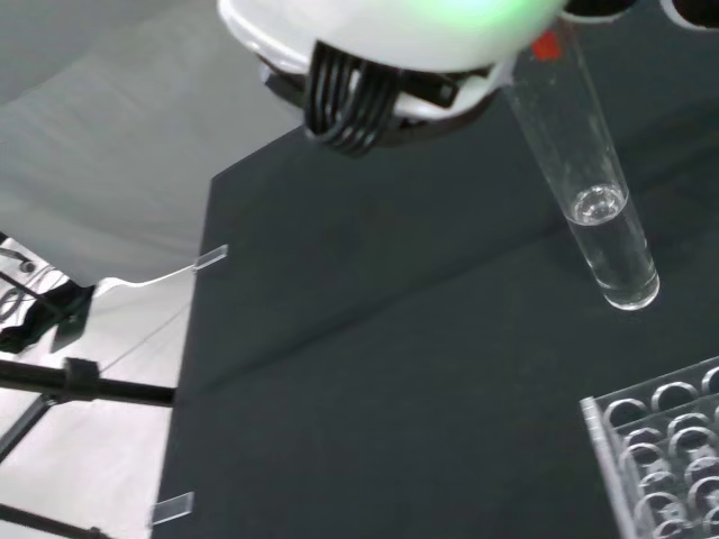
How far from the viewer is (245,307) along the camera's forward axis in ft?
2.25

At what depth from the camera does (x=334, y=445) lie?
52.4 centimetres

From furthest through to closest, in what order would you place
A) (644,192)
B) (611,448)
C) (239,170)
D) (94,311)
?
(94,311) → (239,170) → (644,192) → (611,448)

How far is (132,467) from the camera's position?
67.20 inches

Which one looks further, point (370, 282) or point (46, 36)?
point (46, 36)

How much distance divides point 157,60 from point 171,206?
18.68 inches

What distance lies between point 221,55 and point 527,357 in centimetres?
92.1

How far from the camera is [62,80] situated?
1250 mm

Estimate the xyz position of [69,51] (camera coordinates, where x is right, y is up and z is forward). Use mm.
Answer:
(-505, 379, 1192)

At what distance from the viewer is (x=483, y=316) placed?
518 mm

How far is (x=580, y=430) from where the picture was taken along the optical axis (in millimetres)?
427

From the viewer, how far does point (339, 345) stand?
0.58 metres

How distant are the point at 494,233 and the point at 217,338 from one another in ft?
0.97

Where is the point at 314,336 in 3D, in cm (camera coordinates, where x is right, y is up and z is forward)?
(-4.3, -5.8, 60.7)

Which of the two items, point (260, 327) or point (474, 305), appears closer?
point (474, 305)

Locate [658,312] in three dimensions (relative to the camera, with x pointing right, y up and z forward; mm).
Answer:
(190, -27, 444)

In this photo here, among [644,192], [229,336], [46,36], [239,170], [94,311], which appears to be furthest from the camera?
[94,311]

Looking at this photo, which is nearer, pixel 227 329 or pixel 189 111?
pixel 227 329

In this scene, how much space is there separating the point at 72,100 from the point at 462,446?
112.3 centimetres

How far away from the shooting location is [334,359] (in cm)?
57.6

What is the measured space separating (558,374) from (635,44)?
0.32 m

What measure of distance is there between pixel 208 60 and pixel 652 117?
0.88m

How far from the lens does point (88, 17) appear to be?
1.12 metres
